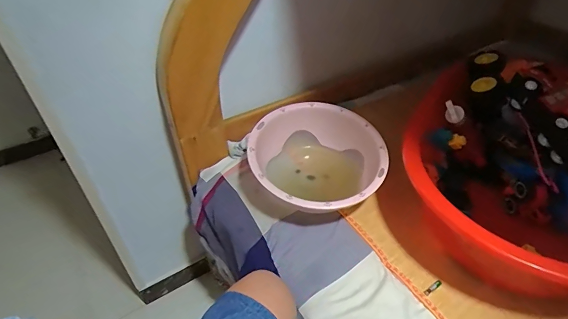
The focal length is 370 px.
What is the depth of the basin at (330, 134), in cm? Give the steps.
Edges: (246, 156), (389, 156)
Actual size ≈ 32.7 cm
Apparent size = 389 - 246 = 143 px
Distance from the camera = focal length × actual size / apparent size = 370 × 32.7 / 143 = 84.6 cm
